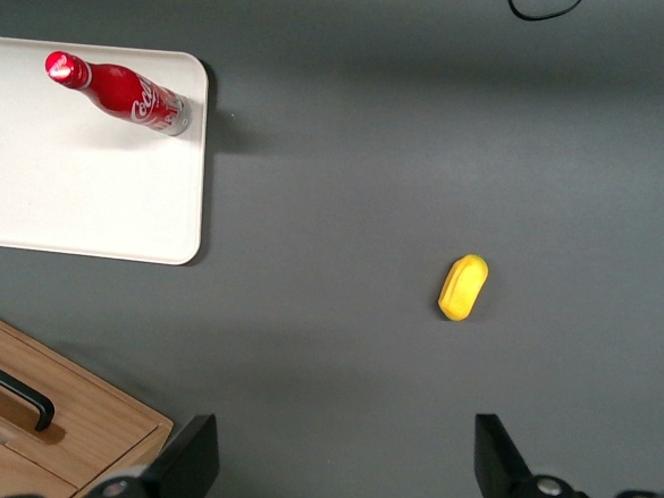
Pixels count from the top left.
1. The bottle at pixel (115, 87): how far in front of the fingers, along the direction the hand points in m?
roughly 0.301 metres
2. what's the side-to-side gap from the fingers to the bottle at pixel (115, 87)
Answer in m.
left: 0.243 metres
3. How much do I need to move up or down, in my own frame, to center the gripper on the bottle at pixel (115, 87) in m?
up: 0.200 metres
